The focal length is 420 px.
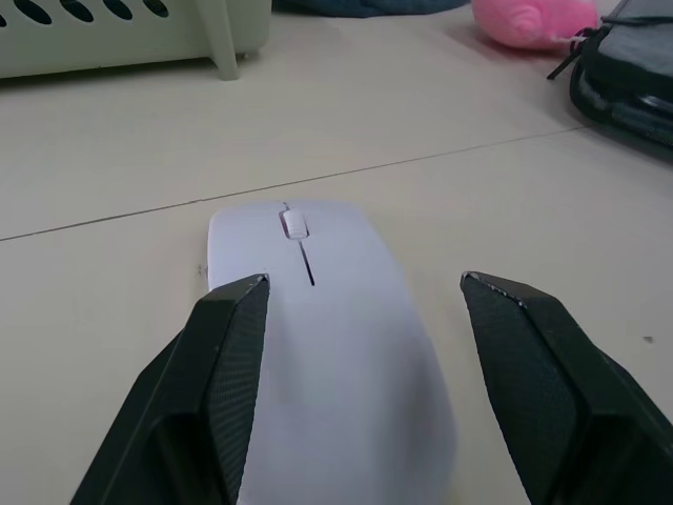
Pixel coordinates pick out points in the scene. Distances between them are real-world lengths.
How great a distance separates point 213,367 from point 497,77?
302 mm

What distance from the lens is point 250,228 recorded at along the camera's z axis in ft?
0.450

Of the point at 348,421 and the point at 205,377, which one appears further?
the point at 348,421

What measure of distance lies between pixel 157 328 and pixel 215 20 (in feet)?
0.567

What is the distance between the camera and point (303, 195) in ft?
0.598

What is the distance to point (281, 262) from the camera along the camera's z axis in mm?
120

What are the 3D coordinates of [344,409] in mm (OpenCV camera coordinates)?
(2, 34, 88)

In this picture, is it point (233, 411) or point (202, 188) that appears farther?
point (202, 188)

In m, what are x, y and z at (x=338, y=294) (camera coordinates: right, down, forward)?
(0.001, 0.011, 0.111)

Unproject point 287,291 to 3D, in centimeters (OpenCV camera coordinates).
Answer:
(-1.3, 1.1, 11.2)

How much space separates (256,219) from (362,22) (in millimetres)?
289

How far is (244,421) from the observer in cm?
7.4

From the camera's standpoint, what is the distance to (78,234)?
0.156 meters

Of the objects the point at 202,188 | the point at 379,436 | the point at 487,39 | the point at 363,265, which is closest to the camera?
the point at 379,436

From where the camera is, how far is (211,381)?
61 mm

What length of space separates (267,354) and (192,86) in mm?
203

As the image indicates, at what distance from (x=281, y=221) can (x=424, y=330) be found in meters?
0.058

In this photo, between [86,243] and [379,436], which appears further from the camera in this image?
[86,243]

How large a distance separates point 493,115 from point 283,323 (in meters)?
0.210

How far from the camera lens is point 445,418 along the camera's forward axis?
9.2 centimetres

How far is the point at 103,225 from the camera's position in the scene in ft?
0.522

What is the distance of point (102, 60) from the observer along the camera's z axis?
214 mm

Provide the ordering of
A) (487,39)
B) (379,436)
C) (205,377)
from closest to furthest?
(205,377), (379,436), (487,39)
